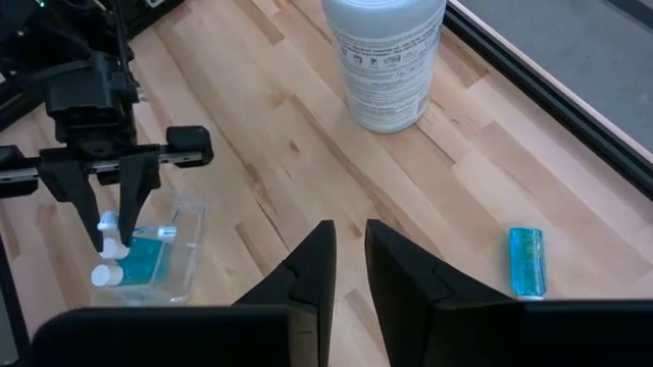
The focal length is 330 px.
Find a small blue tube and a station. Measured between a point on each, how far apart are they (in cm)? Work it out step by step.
Small blue tube: at (525, 261), depth ≈ 34.8 cm
Station: at (154, 259), depth ≈ 40.3 cm
Gap across the image ≈ 42.0 cm
Depth gap = 40.3 - 34.8 = 5.5 cm
Distance = √(gap across the image² + depth gap²) = √(42.0² + 5.5²) = 42.4 cm
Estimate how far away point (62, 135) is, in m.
0.273
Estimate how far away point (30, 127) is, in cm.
56.9
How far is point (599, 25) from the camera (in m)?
1.374
